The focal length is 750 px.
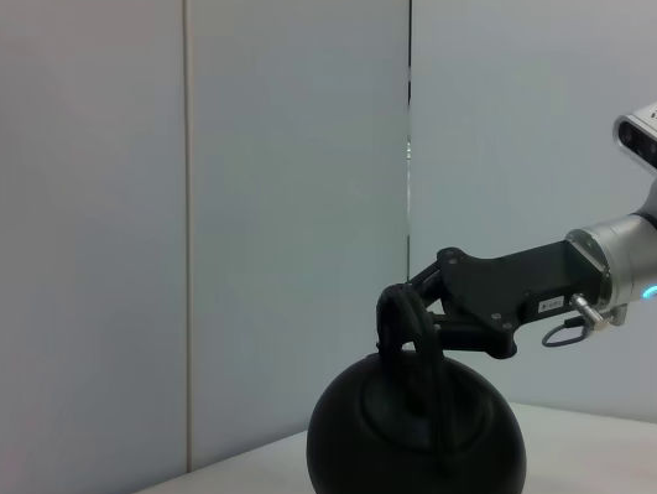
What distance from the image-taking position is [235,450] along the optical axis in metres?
0.703

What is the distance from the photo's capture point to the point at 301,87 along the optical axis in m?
0.772

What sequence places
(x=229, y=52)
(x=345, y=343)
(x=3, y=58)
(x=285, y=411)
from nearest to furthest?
1. (x=3, y=58)
2. (x=229, y=52)
3. (x=285, y=411)
4. (x=345, y=343)

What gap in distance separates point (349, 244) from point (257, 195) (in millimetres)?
169

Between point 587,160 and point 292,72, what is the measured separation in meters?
0.346

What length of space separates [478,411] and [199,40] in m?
0.402

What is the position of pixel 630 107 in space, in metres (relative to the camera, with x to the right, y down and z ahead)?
(0.323, -0.150, 0.829)

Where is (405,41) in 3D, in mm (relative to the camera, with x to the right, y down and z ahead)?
(95, -257, 953)

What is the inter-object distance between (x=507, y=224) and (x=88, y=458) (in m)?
0.552

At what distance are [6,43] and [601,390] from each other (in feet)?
2.310

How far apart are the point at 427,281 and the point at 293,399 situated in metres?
0.325

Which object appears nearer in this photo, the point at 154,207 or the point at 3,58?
the point at 3,58

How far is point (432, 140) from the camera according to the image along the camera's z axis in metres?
0.951

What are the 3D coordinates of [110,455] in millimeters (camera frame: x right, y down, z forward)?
(-170, 162, 584)

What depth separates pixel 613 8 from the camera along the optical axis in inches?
32.83

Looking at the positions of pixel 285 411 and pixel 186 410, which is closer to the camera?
pixel 186 410

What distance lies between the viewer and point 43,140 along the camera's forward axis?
1.735ft

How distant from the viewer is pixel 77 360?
1.827ft

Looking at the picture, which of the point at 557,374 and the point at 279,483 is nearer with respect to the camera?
the point at 279,483

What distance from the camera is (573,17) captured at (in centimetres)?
85.6

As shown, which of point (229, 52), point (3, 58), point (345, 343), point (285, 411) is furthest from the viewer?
point (345, 343)

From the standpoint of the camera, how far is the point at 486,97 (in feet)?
2.991

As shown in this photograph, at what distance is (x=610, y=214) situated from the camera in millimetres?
846
